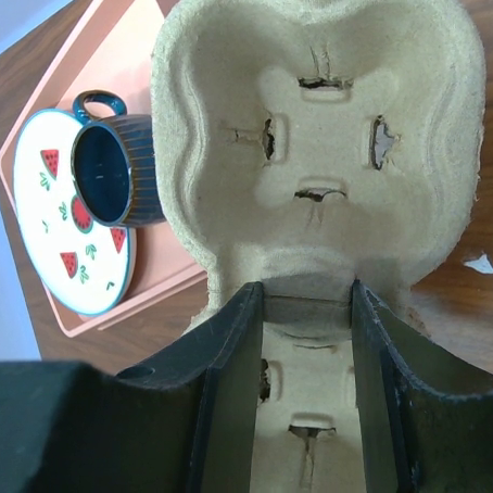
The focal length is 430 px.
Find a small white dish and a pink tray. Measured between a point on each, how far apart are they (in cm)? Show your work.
Small white dish: at (81, 258), depth ≈ 44.3 cm
Pink tray: at (105, 52), depth ≈ 36.6 cm
Offset across the image ≈ 19.2 cm
Depth offset = 44.3 - 36.6 = 7.7 cm
Distance = √(offset across the image² + depth offset²) = √(19.2² + 7.7²) = 20.7 cm
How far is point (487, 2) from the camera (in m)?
0.217
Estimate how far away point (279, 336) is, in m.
0.161
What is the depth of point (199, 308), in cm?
40.1
